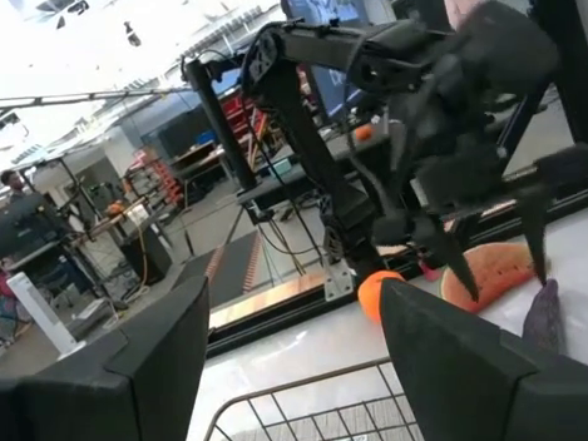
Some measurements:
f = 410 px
Input: Identify whichever of point column 166, row 177 and point column 222, row 128 lies farther from the camera. Answer in JSON.
Output: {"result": "point column 166, row 177"}
Input: How far are point column 152, row 133 and point column 166, row 177 from each other? (Unit: meters) Answer in JSON.
Output: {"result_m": 0.57}
Input: Checking: how far is point column 502, row 196 from point column 222, row 128? (Unit: meters) Answer in JSON.
Output: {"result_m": 0.90}
